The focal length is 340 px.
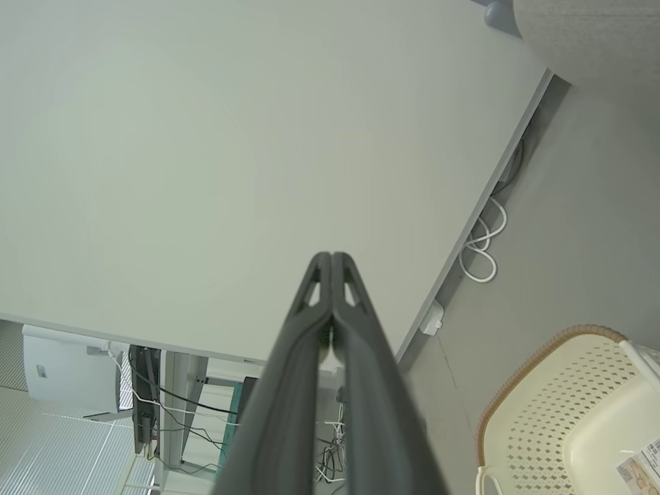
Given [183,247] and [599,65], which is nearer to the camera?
[599,65]

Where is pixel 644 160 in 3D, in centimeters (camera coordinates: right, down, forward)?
(47.7, -13.2, 48.2)

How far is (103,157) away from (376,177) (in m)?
0.556

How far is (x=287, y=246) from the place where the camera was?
0.792 meters

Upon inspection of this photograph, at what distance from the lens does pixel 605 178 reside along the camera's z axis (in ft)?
1.783

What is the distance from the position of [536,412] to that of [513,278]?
303 mm

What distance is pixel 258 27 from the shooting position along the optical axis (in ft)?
1.870

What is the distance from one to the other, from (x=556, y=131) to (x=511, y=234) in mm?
229

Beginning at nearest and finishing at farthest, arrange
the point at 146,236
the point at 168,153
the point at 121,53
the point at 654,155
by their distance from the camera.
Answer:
the point at 654,155, the point at 121,53, the point at 168,153, the point at 146,236

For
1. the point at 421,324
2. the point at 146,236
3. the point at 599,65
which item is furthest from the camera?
the point at 421,324

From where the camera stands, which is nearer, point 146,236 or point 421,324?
point 146,236

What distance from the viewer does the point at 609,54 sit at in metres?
0.233

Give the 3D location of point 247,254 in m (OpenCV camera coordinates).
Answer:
(-0.195, 0.016, 0.796)

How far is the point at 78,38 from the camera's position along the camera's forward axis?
0.559 meters

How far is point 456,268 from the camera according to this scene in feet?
3.042

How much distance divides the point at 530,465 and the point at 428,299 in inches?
17.76

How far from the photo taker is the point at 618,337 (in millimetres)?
324

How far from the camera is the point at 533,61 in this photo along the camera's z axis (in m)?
0.616

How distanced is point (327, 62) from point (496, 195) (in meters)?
0.513

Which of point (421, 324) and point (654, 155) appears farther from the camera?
point (421, 324)

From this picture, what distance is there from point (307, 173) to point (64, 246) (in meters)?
0.585

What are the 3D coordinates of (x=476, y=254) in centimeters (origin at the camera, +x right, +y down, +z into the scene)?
(37.5, 1.9, 85.1)

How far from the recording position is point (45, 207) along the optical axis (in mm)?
711
